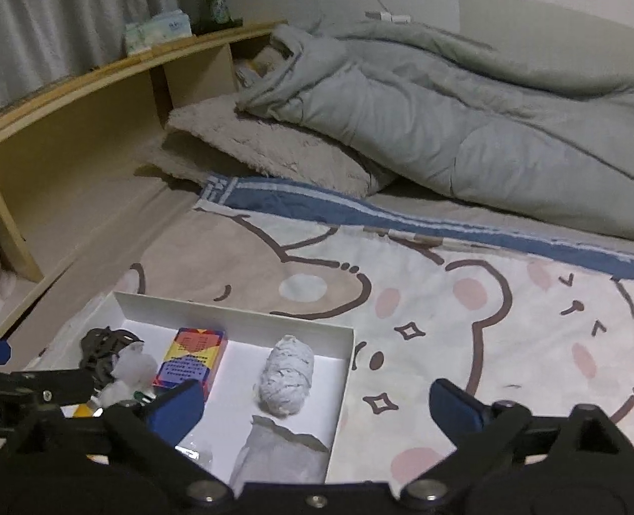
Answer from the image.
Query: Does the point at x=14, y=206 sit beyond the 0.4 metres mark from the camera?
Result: Yes.
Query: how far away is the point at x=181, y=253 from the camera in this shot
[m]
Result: Around 0.540 metres.
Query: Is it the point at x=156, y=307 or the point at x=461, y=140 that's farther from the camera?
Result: The point at x=461, y=140.
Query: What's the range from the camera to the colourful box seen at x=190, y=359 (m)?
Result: Around 0.378 metres.
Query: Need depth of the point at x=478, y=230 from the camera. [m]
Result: Around 0.565 metres.
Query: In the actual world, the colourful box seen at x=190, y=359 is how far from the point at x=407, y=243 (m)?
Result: Around 0.321 metres.
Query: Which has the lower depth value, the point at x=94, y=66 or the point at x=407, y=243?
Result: The point at x=407, y=243.
